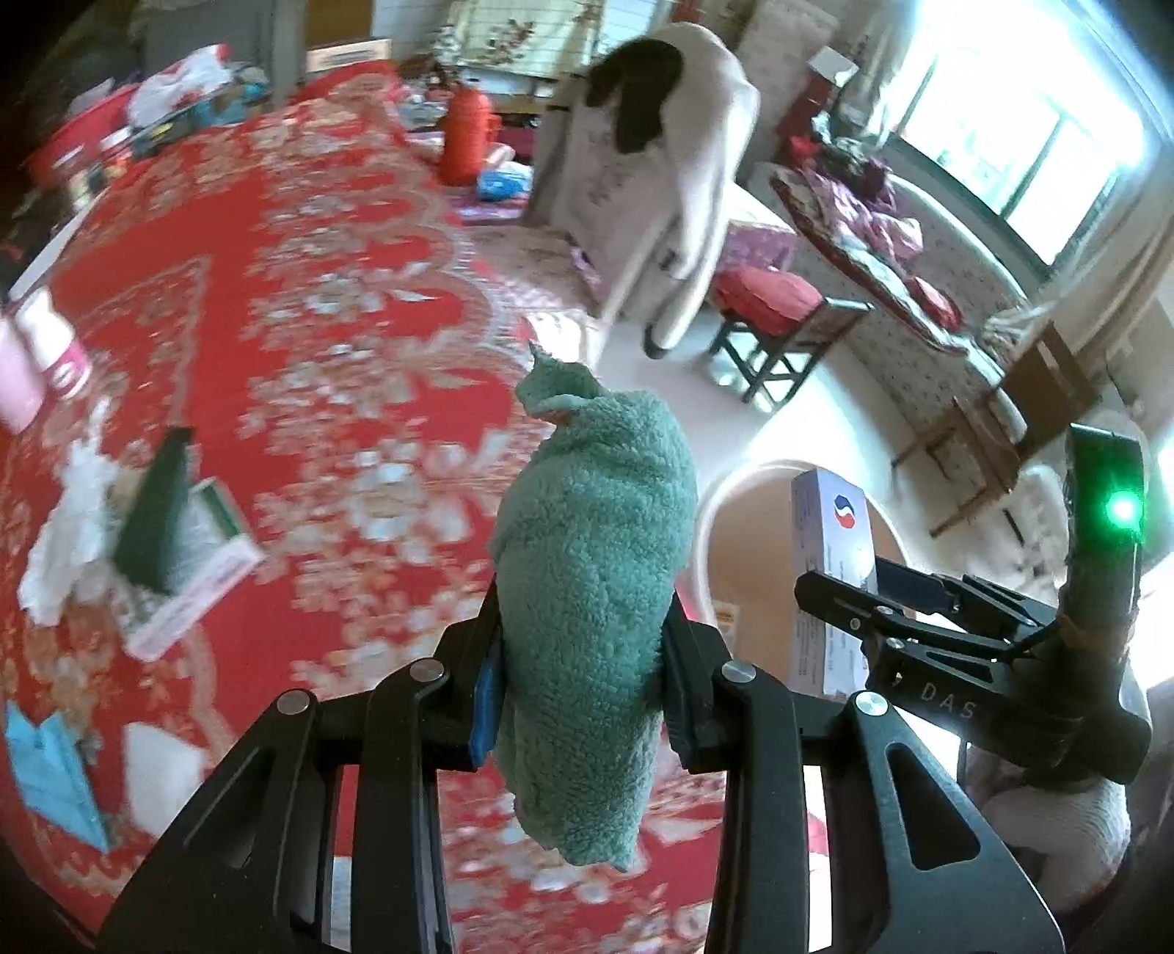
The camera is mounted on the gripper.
To pick up the green towel, how wide is it across? Answer in a sentence. The physical width of the green towel comes out to 1.4 in.
Estimate how far from the lens the red stool is. Answer in a sentence. Seen from the camera, the red stool lies at a depth of 48.2 in.
Can you see whether the coat or the box is farther from the camera? Answer in a sentence. Between the coat and the box, the greater distance from the camera belongs to the coat.
